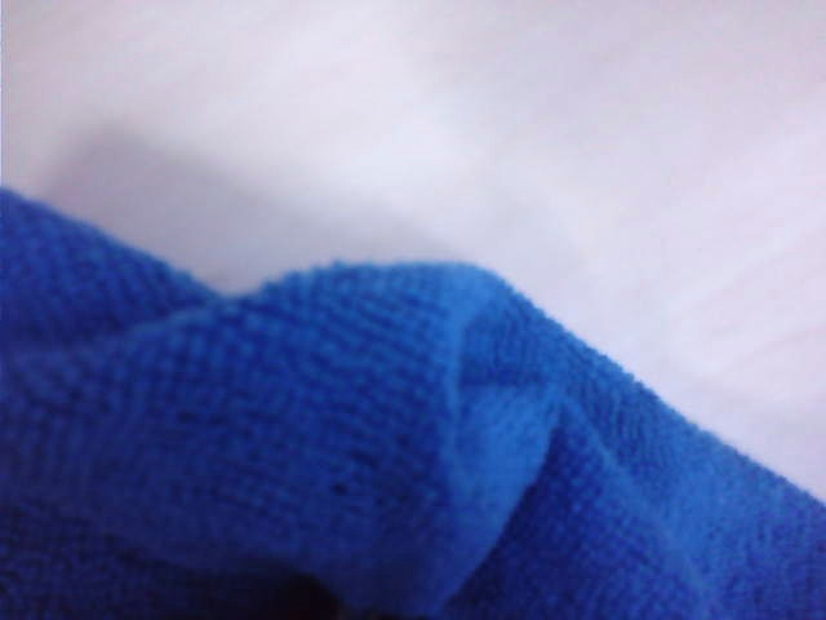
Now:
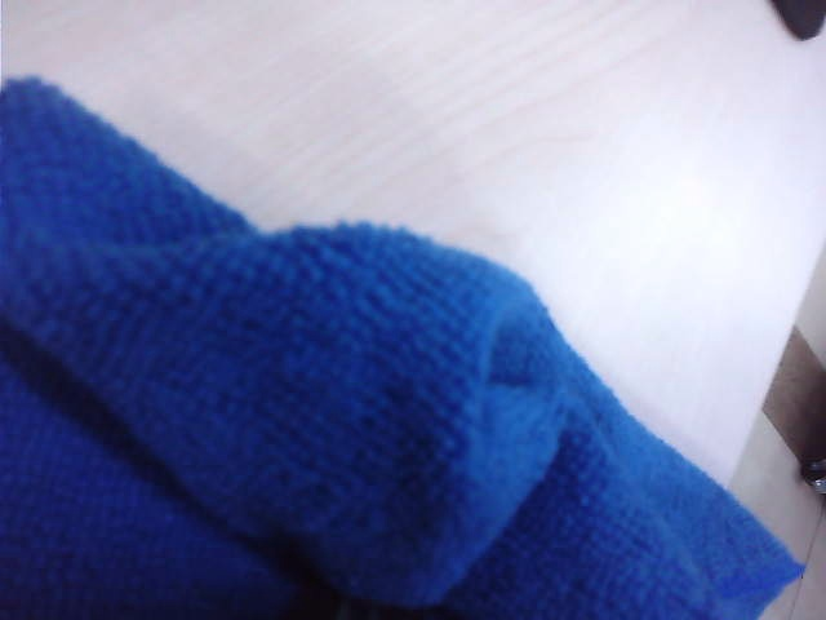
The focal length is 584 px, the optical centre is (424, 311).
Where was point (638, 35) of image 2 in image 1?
out of view
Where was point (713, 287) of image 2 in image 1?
out of view
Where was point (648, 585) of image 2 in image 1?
moved
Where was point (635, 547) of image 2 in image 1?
moved
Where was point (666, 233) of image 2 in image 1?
out of view
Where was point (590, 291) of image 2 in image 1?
out of view
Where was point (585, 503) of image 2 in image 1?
moved
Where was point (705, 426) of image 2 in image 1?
out of view
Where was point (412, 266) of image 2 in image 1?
moved
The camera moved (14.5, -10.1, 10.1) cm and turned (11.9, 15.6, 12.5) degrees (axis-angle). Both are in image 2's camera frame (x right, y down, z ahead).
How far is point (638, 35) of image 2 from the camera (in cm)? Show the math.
Same point in image 1: out of view, so can't triangulate
Depth ≈ 15.9 cm
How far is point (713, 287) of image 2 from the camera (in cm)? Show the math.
Same point in image 1: out of view, so can't triangulate
Depth ≈ 16.2 cm
